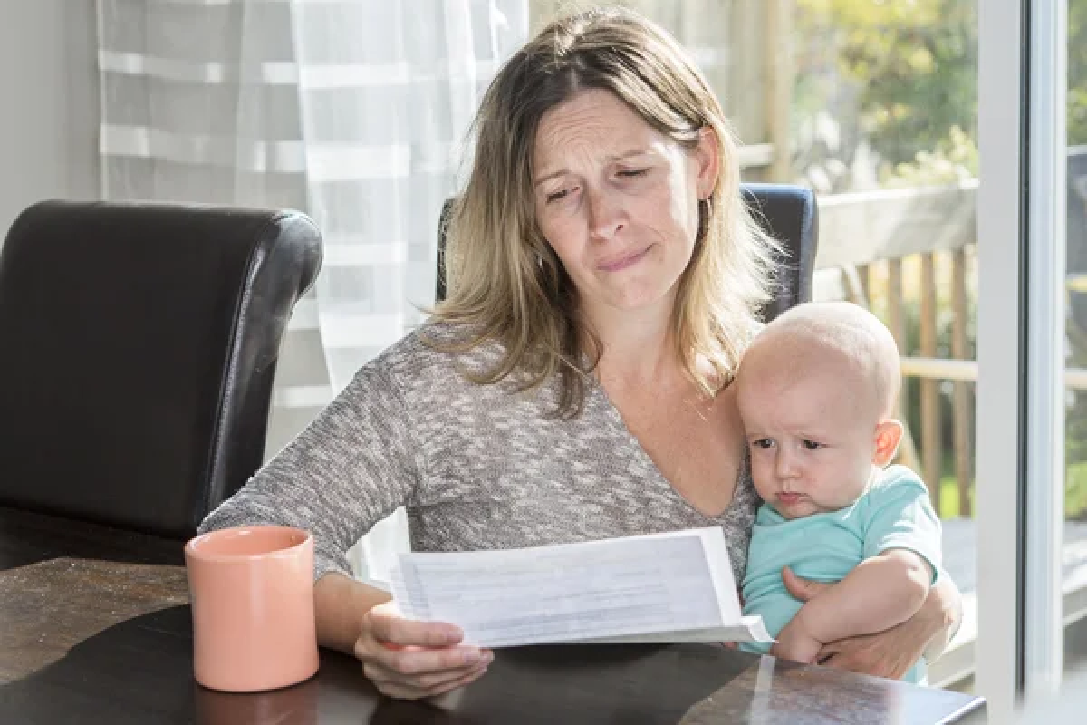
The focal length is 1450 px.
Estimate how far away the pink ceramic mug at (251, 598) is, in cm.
106.8
